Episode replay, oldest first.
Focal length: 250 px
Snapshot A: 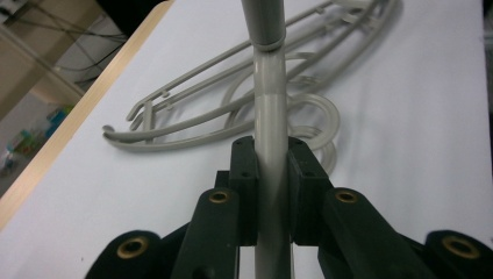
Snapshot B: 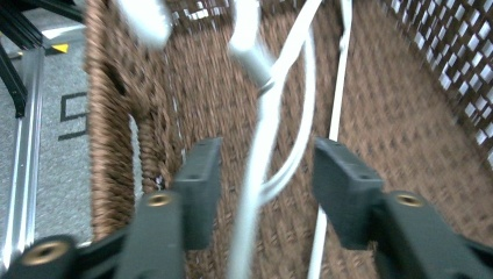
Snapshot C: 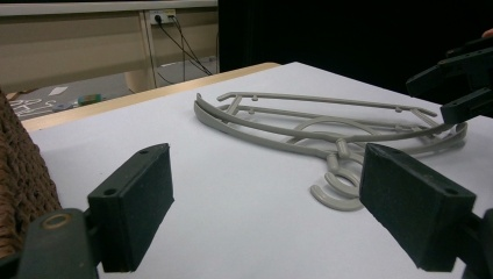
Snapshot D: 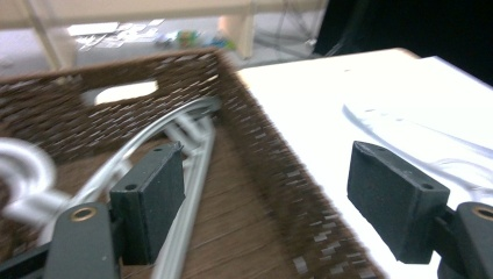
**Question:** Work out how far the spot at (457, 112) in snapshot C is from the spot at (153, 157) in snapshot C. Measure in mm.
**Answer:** 287mm

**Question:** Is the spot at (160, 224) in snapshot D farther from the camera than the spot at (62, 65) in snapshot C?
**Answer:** no

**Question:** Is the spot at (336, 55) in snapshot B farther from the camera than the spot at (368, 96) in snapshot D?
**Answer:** no

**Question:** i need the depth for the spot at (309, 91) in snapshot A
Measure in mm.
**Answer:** 279mm

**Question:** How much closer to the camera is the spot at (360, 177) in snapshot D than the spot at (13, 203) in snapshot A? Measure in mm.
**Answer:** 283mm

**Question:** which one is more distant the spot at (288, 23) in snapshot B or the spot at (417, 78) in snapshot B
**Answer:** the spot at (288, 23) in snapshot B

